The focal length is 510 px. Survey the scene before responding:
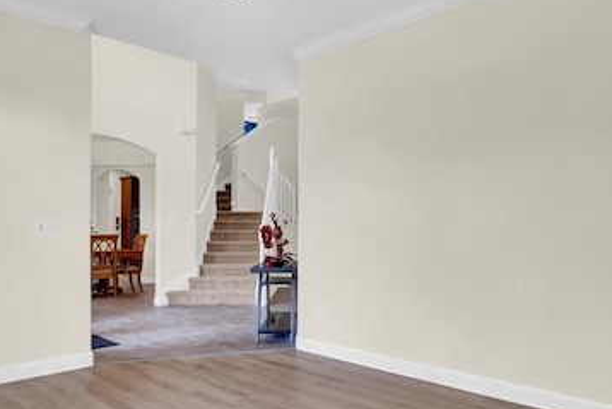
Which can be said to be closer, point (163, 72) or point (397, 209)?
point (397, 209)

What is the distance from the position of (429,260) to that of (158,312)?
14.7ft

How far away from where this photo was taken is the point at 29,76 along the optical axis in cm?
426

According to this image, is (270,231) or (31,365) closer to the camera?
(31,365)

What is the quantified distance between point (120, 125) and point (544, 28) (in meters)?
6.28

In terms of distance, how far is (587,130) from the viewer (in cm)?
320

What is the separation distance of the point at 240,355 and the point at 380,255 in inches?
65.1

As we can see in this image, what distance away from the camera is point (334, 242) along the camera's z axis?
15.7 ft

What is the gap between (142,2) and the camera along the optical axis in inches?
167

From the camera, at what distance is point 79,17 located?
14.6ft

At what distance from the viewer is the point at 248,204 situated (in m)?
10.0

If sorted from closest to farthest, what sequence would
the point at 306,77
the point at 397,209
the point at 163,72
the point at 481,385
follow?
1. the point at 481,385
2. the point at 397,209
3. the point at 306,77
4. the point at 163,72

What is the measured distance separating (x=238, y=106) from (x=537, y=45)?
9.63 meters

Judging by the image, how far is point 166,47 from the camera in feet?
17.1

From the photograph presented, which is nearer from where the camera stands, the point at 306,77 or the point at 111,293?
the point at 306,77

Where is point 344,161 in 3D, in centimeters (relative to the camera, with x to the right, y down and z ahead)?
(36, -39, 474)

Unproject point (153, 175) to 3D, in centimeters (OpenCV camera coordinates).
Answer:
(-331, -60, 1119)

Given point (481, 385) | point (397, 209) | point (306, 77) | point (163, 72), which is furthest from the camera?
point (163, 72)

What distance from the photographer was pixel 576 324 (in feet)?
10.4

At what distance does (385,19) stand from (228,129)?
27.0 feet

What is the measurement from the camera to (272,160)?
27.2 feet

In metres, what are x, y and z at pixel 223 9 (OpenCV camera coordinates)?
(-0.69, -1.61, 4.36)

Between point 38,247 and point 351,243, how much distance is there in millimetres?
2653
